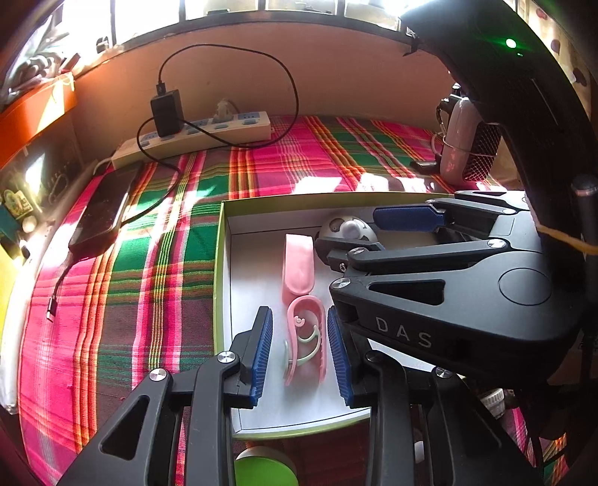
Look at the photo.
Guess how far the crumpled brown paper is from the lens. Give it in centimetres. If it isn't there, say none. none
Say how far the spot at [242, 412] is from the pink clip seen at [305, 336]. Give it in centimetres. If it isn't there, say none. 5.7 centimetres
